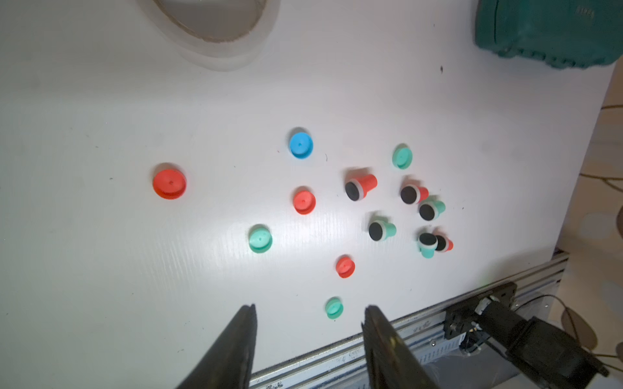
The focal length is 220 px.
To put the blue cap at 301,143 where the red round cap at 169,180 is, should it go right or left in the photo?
Left

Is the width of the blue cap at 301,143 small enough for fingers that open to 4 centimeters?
Yes

